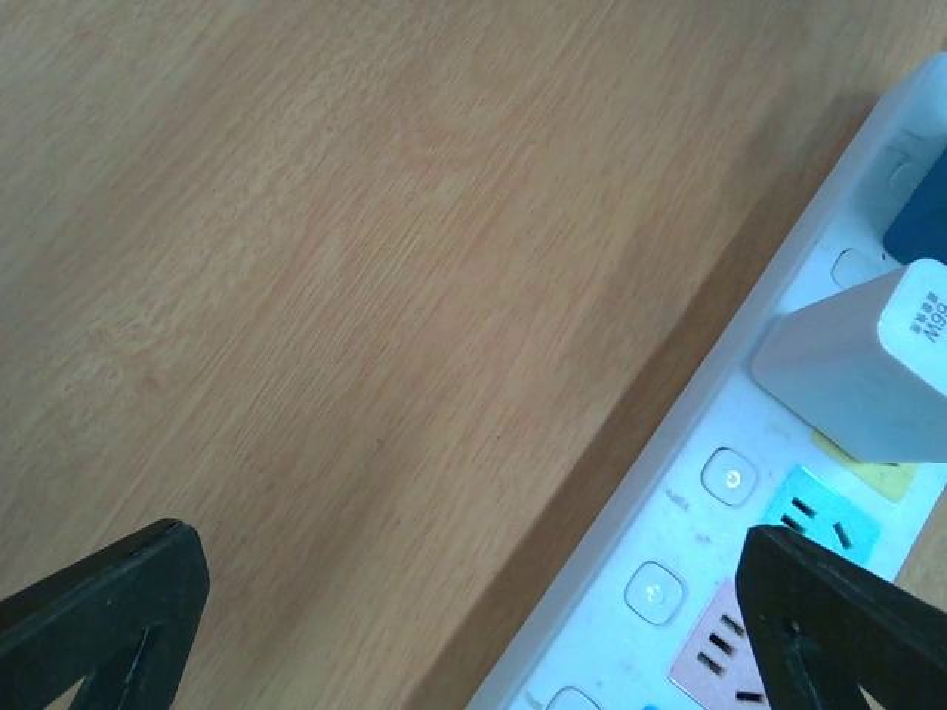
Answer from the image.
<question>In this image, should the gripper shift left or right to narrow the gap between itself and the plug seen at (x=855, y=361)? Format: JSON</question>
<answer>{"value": "right"}</answer>
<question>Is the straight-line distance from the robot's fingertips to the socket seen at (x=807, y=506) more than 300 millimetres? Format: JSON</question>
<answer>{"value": false}</answer>
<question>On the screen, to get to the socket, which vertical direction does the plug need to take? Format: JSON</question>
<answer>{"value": "down"}</answer>
